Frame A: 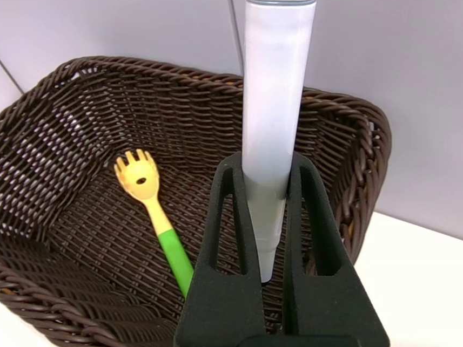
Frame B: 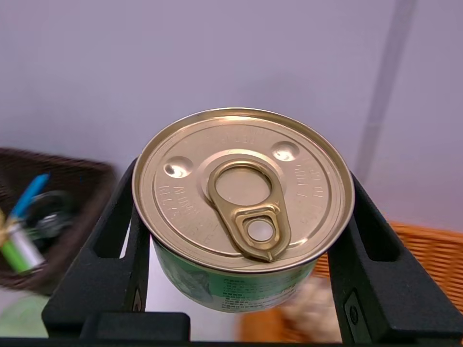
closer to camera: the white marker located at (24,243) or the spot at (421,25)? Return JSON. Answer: {"estimate": "spot at (421,25)"}
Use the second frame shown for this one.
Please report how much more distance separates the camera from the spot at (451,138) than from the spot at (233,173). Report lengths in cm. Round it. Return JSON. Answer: {"estimate_cm": 21}
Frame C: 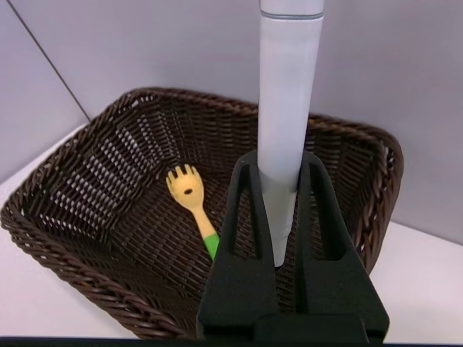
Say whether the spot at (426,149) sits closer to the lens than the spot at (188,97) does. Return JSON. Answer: {"estimate": true}
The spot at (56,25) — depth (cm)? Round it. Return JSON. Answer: {"estimate_cm": 39}
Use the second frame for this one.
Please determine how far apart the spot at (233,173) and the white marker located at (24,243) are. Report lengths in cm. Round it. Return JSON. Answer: {"estimate_cm": 44}
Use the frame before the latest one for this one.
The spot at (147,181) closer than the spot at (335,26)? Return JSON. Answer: {"estimate": true}
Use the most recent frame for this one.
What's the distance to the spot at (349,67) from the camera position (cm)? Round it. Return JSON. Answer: {"estimate_cm": 22}
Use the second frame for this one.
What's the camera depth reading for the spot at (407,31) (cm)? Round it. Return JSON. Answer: {"estimate_cm": 27}
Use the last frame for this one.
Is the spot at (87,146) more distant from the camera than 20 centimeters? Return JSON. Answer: {"estimate": true}
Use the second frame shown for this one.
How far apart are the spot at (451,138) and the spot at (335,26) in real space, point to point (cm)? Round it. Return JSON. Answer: {"estimate_cm": 16}
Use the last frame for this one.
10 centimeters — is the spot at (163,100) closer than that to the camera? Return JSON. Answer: {"estimate": false}
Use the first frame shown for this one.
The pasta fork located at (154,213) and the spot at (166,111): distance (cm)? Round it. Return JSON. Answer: {"estimate_cm": 9}
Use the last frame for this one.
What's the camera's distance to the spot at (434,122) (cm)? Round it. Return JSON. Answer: {"estimate_cm": 21}
